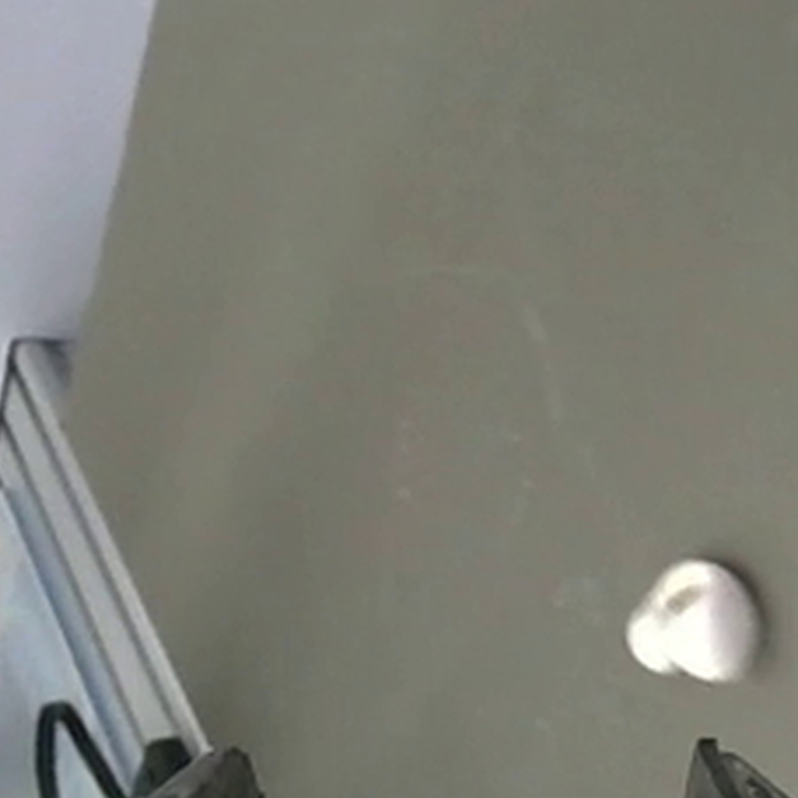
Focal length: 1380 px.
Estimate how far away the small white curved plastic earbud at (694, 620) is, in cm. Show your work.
Physical size ≈ 2.2 cm
Opposite edges: (694, 561), (694, 677)
Size in the image = 677 - 561 = 116 px
Distance from the camera = focal length · physical size / size in the image = 1380 · 2.2 / 116 = 26.2 cm
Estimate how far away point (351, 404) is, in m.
0.38
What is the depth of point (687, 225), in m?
0.27
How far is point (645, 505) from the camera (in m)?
0.28
